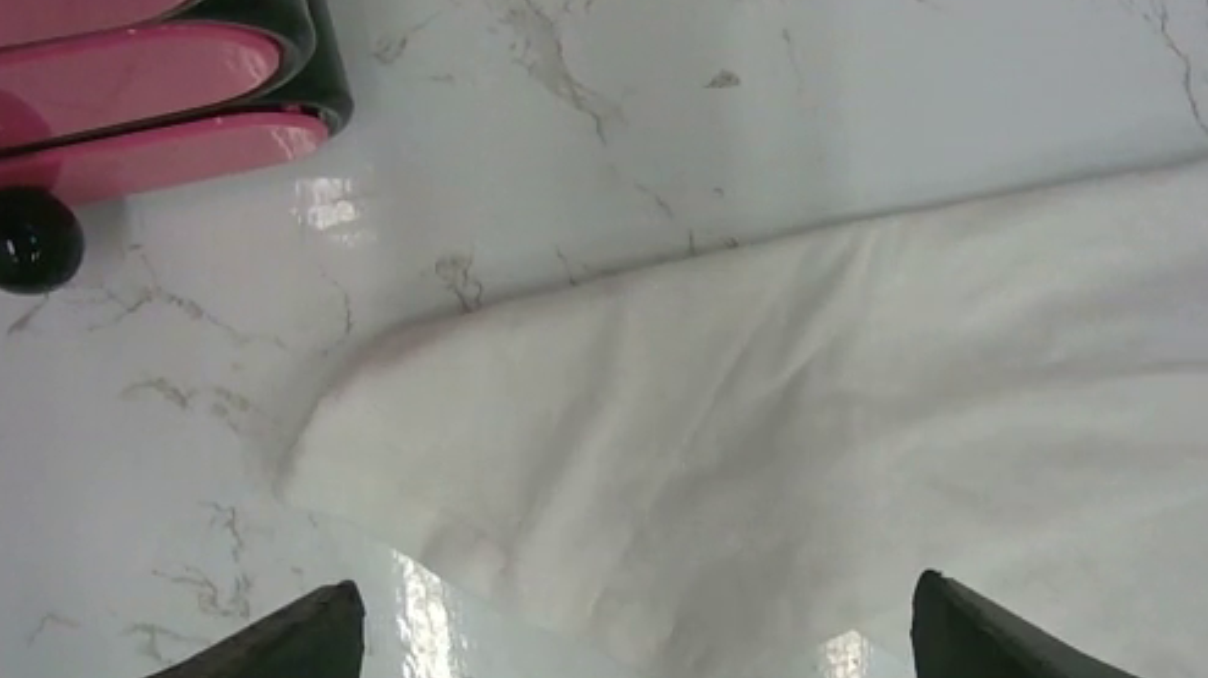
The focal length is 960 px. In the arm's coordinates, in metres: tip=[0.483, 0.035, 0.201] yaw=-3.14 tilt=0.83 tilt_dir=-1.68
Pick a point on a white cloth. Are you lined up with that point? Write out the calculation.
White cloth: pixel (1116, 400)
Going straight down, the gripper lands at: (574, 508)
Gap right in the image ≈ 0.203 m
Gap up in the image ≈ 0.039 m
Image right, in the arm's axes = (cos(yaw), sin(yaw)) = (cos(-3.14), sin(-3.14)) = (-1.000, -0.002)
Image up, in the arm's axes = (-sin(yaw), cos(yaw)) = (0.002, -1.000)
Move = gap right × image right + gap up × image up = 0.203 × (-1.000, -0.002) + 0.039 × (0.002, -1.000) = (-0.203, -0.039) m
Goal = tip + move = (0.483, 0.035) + (-0.203, -0.039) = (0.280, -0.004) m
Length of the move = √((-0.203)² + (-0.039)²) = 0.207 m
Lined up (within 0.02 m)? 0.207 ≥ 0.02, so no
